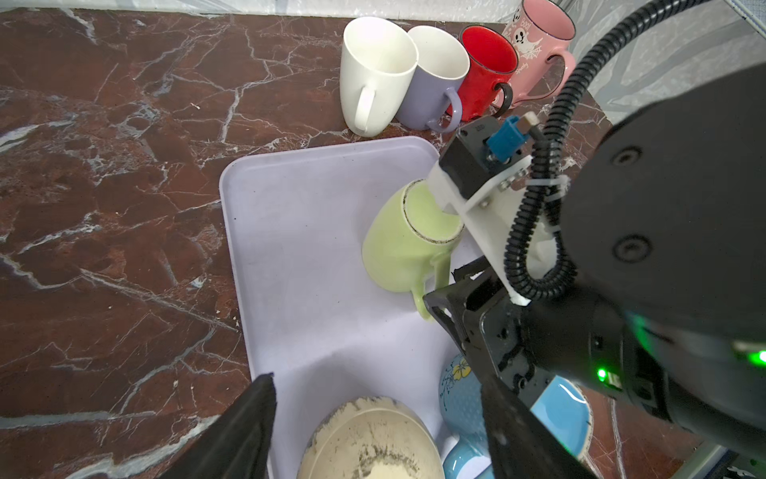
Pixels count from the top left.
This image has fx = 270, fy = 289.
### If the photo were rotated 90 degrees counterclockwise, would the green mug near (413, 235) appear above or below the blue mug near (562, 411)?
below

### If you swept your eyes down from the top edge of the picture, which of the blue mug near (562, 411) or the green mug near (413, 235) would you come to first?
the green mug

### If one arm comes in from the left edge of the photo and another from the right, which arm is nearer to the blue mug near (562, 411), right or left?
right

